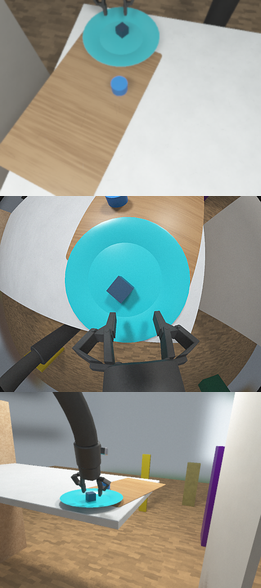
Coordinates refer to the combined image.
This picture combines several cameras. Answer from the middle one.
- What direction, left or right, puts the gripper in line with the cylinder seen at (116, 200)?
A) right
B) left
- B)
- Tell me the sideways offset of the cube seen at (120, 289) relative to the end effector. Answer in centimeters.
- 1.9 centimeters left.
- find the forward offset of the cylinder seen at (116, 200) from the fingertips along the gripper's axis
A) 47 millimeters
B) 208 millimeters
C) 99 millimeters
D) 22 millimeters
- C)
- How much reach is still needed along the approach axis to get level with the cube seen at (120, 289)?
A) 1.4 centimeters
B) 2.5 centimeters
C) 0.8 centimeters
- B)
